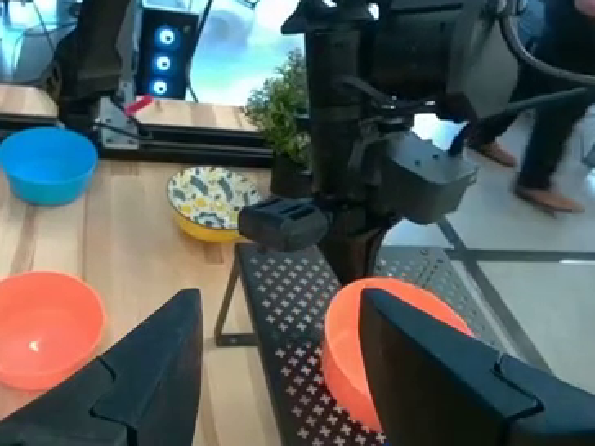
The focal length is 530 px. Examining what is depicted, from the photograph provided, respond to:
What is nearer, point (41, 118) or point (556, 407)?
point (556, 407)

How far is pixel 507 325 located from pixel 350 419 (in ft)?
6.20

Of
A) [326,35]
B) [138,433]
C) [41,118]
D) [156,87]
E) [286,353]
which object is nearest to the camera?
[138,433]

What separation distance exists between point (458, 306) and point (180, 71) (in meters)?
2.12

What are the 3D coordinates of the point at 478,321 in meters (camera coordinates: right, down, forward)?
(0.159, 0.088, 0.492)

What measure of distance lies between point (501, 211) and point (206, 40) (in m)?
2.02

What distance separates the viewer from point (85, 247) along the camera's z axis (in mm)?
603

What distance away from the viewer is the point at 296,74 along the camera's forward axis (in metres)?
0.66

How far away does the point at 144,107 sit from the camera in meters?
0.84

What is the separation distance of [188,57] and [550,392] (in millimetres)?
2458

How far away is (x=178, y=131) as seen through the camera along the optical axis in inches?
31.50

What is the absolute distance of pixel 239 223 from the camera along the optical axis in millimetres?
357

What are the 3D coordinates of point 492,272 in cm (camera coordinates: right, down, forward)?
(81.5, 20.7, 233.4)

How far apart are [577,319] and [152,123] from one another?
204.4 centimetres

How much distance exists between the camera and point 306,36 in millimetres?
352

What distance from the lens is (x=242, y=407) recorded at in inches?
20.04

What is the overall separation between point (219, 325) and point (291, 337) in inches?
6.26

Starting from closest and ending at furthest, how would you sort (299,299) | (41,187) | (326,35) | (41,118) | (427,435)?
(427,435) < (326,35) < (299,299) < (41,187) < (41,118)

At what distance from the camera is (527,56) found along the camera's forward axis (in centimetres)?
31.7

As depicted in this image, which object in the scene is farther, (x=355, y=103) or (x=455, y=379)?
(x=355, y=103)

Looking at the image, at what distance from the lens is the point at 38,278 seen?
0.50 meters

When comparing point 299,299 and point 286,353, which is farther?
point 299,299

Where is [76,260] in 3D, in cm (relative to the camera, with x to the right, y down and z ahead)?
(-25.3, 4.3, 58.3)
